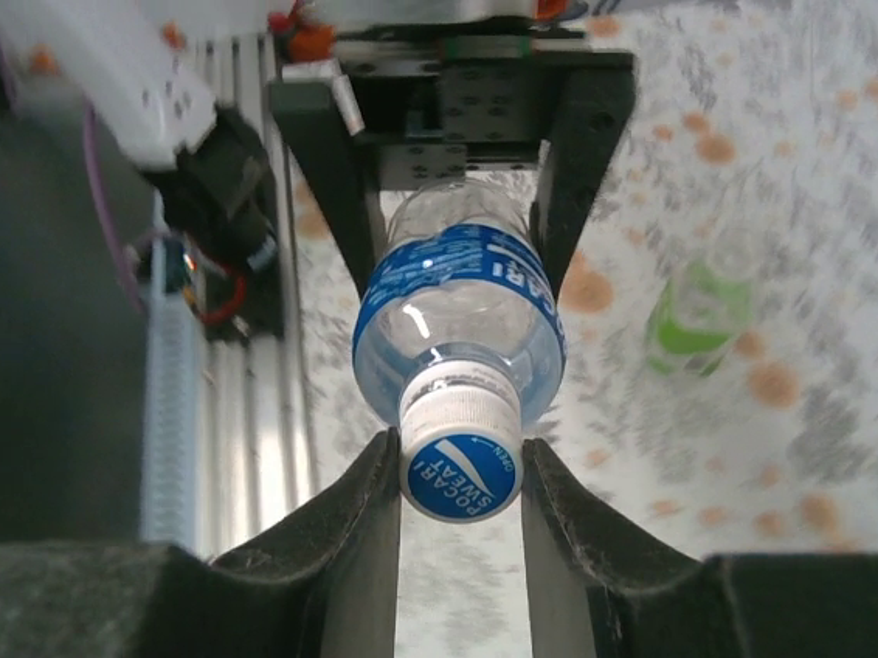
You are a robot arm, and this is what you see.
> If a detector's box slid from the green bottle seen at x=695, y=318 onto the blue-and-white cap seen at x=459, y=463 by mistake, did it slide left or right?
left
> With the origin at the blue-and-white cap seen at x=459, y=463 and x increasing to the left in the image, is the green bottle seen at x=695, y=318's x coordinate negative or positive?
negative
> Does the green bottle seen at x=695, y=318 fail to be farther from the camera than the blue-and-white cap seen at x=459, y=463?
no
